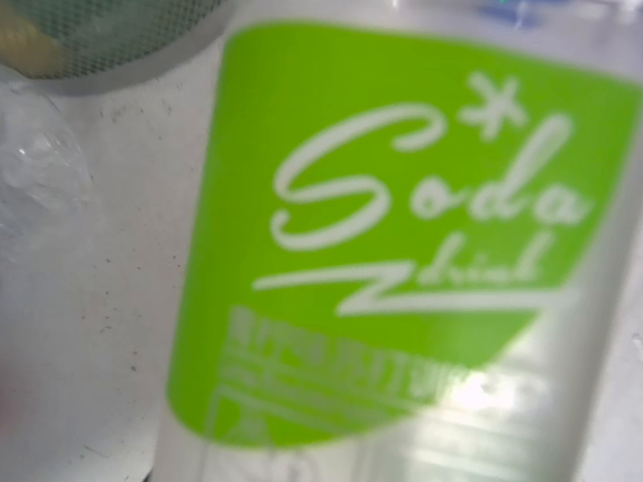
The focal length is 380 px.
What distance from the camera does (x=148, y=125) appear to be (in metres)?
0.167

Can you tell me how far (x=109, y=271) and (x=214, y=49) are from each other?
0.102m

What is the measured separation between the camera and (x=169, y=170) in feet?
0.544

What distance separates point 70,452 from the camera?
0.508ft

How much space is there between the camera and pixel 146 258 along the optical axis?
6.40 inches

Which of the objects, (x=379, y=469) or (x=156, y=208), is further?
(x=156, y=208)

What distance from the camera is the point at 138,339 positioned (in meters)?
0.160

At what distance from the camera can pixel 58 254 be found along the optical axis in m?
0.161

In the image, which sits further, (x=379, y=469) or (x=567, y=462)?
(x=567, y=462)

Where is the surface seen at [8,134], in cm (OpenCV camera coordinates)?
(-9.8, -3.1, 11.3)

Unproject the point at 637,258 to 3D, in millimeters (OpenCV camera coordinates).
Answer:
(129, 7, 173)

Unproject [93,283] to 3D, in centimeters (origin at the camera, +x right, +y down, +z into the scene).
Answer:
(-10.1, 1.7, 16.1)

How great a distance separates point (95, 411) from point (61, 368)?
23mm

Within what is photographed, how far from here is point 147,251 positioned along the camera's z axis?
16.3 cm

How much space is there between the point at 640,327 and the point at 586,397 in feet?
0.115

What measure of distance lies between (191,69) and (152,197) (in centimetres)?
5.6

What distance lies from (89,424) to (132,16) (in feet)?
0.507

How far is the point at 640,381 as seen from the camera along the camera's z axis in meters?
0.169

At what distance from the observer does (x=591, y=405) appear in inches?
6.58

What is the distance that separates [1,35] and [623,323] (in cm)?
26.0
